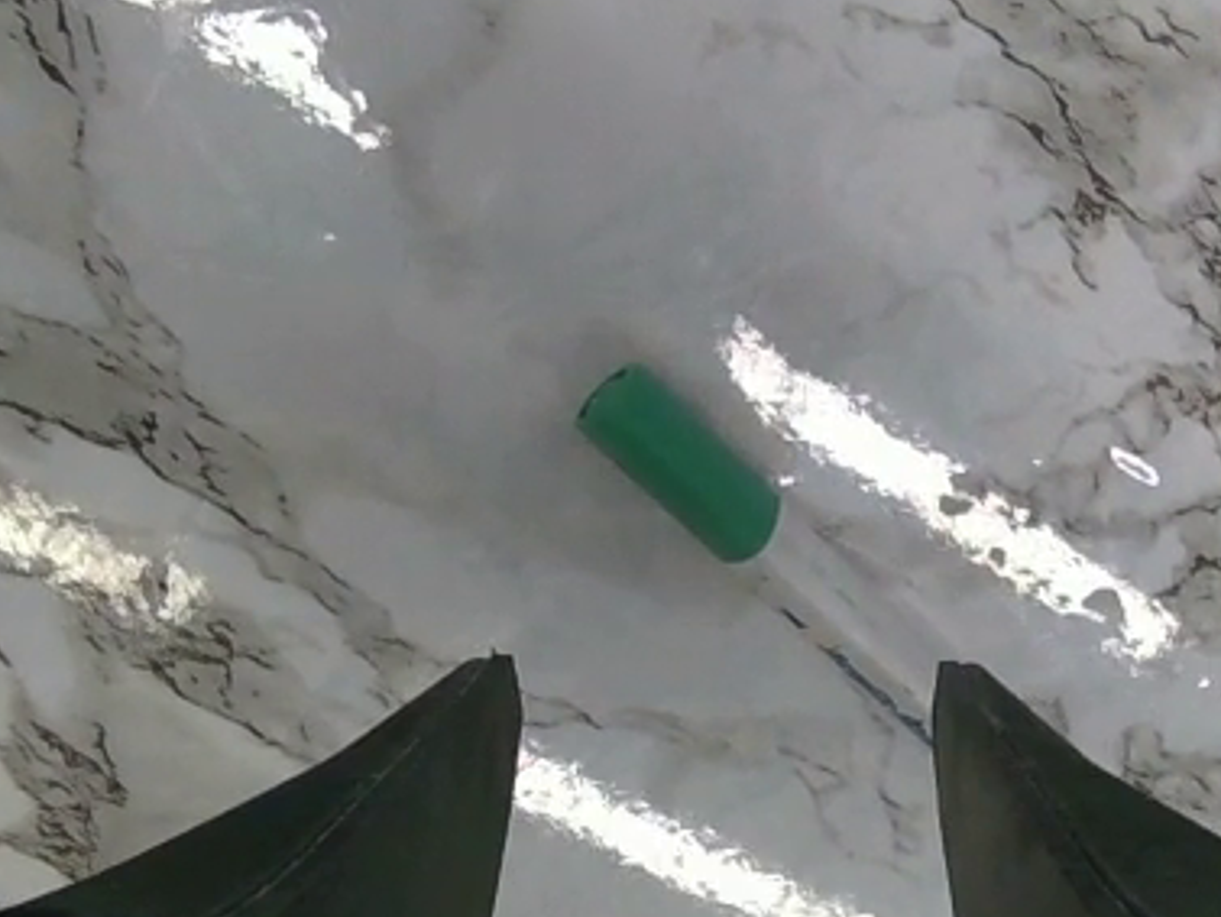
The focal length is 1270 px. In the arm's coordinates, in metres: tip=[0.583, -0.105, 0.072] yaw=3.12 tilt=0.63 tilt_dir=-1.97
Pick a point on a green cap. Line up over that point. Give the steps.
Green cap: pixel (652, 435)
Where the gripper would land: (662, 577)
Offset right in the image ≈ -0.001 m
Offset up in the image ≈ 0.023 m
Image right, in the arm's axes = (cos(yaw), sin(yaw)) = (cos(3.12), sin(3.12)) = (-1.000, 0.022)
Image up, in the arm's axes = (-sin(yaw), cos(yaw)) = (-0.022, -1.000)
Move = offset right · image right + offset up · image up = -0.001 · (-1.000, 0.022) + 0.023 · (-0.022, -1.000) = (0.000, -0.023) m
Goal = tip + move = (0.583, -0.105) + (0.000, -0.023) = (0.583, -0.128) m
Length of the move = √(0.000² + (-0.023)²) = 0.023 m
Lined up to begin with (within 0.02 m)? 0.023 ≥ 0.02, so no
